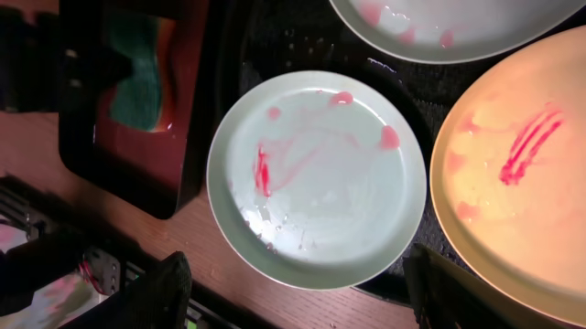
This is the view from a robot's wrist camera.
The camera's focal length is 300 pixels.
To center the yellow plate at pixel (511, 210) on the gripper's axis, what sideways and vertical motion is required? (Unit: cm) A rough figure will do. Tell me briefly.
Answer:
Move 16 centimeters to the right and 5 centimeters down.
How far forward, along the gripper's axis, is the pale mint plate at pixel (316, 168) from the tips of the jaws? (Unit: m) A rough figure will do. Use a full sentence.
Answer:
Measured along the approach axis, the fingertips are short of the pale mint plate at pixel (316, 168) by 0.17 meters.
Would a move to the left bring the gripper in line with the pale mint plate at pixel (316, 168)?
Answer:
No
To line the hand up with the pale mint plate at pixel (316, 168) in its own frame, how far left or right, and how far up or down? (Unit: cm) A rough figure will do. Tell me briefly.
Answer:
Shift 2 centimeters to the right and 4 centimeters down.
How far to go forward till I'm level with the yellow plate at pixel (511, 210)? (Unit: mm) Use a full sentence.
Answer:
Ignoring sideways offset, the yellow plate at pixel (511, 210) is ahead of the fingertips along the gripper's axis by 114 millimeters.
